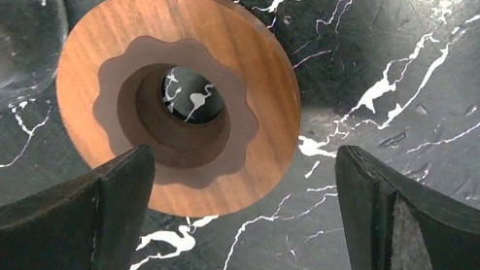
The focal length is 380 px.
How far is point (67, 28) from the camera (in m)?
0.170
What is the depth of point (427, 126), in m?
0.166
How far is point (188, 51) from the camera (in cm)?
13.8
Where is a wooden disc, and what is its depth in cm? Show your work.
Position in the image: (220, 165)
Opposite edges: (77, 24), (286, 170)
Apparent span = sqrt((286 - 77)**2 + (170 - 24)**2) = 255 px
True span ~ 9.7 cm
Distance = focal length * true span / apparent span = 380 * 9.7 / 255 = 14.5 cm
